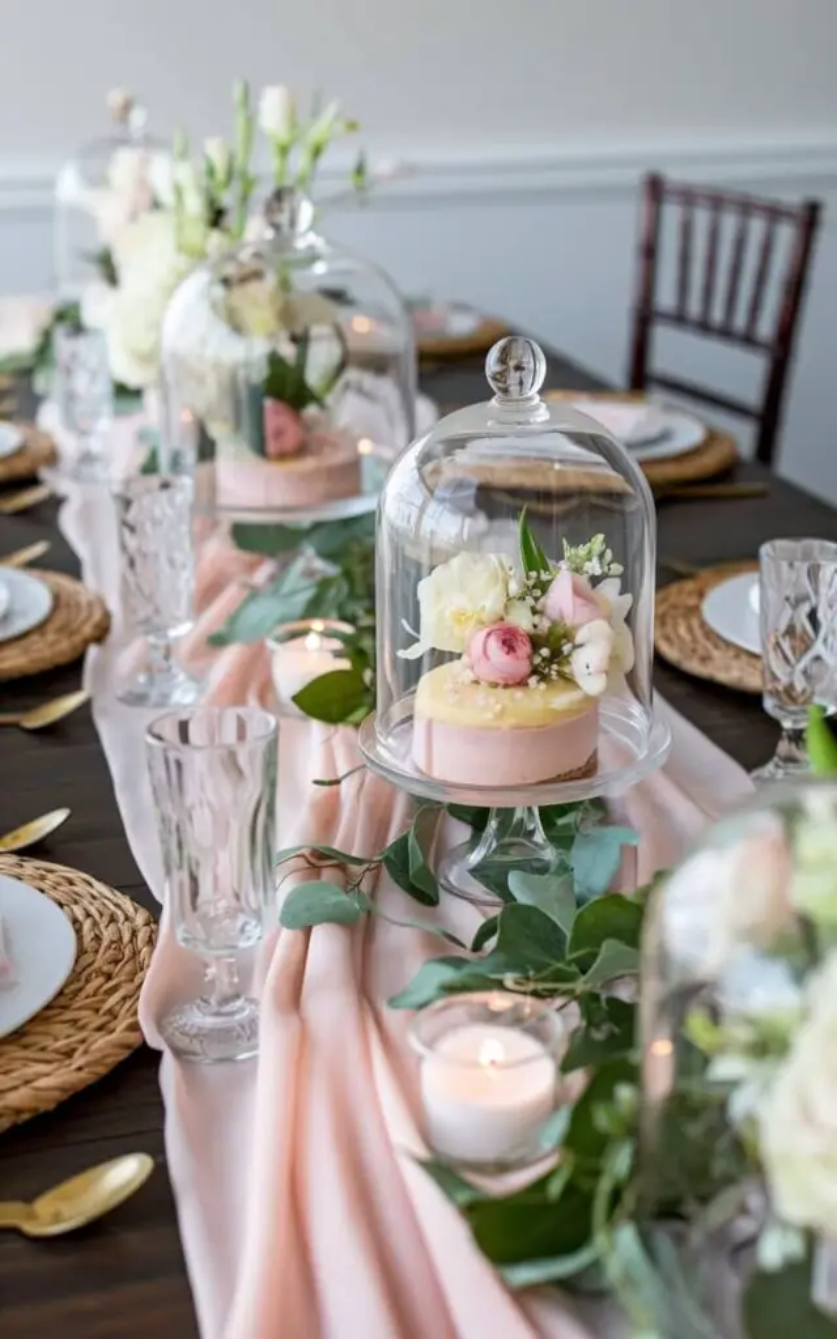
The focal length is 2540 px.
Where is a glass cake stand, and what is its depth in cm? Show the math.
Location: (519, 803)
Edge pixels: (386, 779), (665, 761)
Apparent span = sqrt((665 - 386)^2 + (779 - 761)^2) = 280 px
Physical span ≈ 15.6 cm
Distance from the camera = focal length * physical span / apparent span = 2540 * 15.6 / 280 = 141.5 cm
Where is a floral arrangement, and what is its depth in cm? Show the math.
Location: (190, 215)
Edge pixels: (86, 324), (294, 102)
Apparent span = sqrt((294 - 86)^2 + (324 - 102)^2) = 304 px
Physical span ≈ 25.7 cm
Distance from the camera = focal length * physical span / apparent span = 2540 * 25.7 / 304 = 214.7 cm
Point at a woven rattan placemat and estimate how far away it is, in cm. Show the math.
Location: (675, 464)
Edge pixels: (547, 391), (725, 472)
Apparent span = sqrt((725 - 547)^2 + (472 - 391)^2) = 196 px
Physical span ≈ 17.0 cm
Distance from the camera = focal length * physical span / apparent span = 2540 * 17.0 / 196 = 220.3 cm
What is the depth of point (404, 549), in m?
1.511
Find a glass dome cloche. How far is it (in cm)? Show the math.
Location: (514, 606)
Edge pixels: (510, 806), (518, 340)
Apparent span = sqrt((518 - 510)^2 + (806 - 340)^2) = 466 px
Physical span ≈ 26.3 cm
Distance from the camera = focal length * physical span / apparent span = 2540 * 26.3 / 466 = 143.4 cm
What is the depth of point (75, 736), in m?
1.647
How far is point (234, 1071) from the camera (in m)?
1.263
